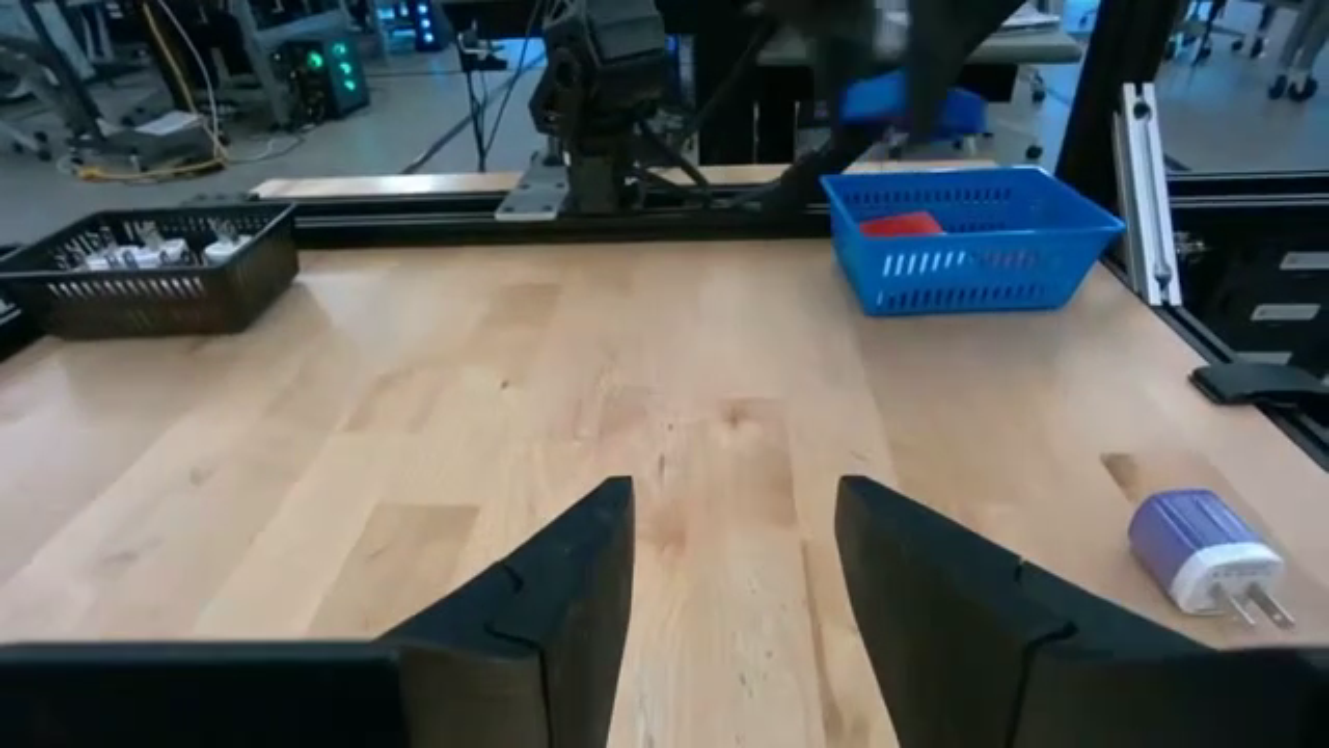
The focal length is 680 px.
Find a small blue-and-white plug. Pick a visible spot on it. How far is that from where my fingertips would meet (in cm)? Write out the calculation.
Where the fingertips would meet: at (732, 499), depth ≈ 11.0 cm
Small blue-and-white plug: at (1203, 551), depth ≈ 22.6 cm
Forward = object depth - fingertip depth = 22.6 - 11.0 = 11.6 cm
Right of the fingertips ≈ 17.1 cm
Down from the fingertips ≈ 3.9 cm
Total distance = √(forward² + right² + down²) = √(11.6² + 17.1² + 3.9²) = 21.0 cm
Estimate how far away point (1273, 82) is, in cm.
343.5
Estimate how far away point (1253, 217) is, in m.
0.481
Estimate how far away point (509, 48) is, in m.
0.922
